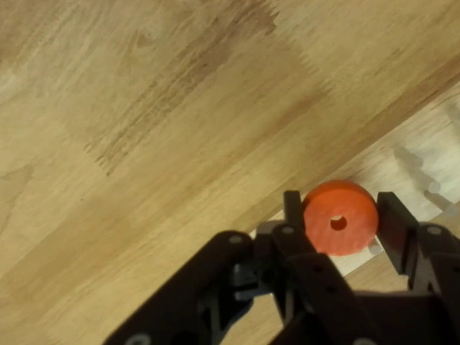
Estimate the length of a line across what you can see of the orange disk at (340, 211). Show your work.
Real size ≈ 3.5 cm
Edges: (339, 180), (342, 256)
Size in the image = √((342 - 339)² + (256 - 180)²) = 76 px
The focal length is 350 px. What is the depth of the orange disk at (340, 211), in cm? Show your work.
Depth = focal length × real size / size in the image = 350 × 3.5 / 76 = 16.1 cm
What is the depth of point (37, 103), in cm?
20.4
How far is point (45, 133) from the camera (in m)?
0.207
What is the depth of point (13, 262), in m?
0.228
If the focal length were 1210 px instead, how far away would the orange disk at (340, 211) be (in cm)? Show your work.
Depth = focal length × real size / size in the image = 1210 × 3.5 / 76 = 55.7 cm
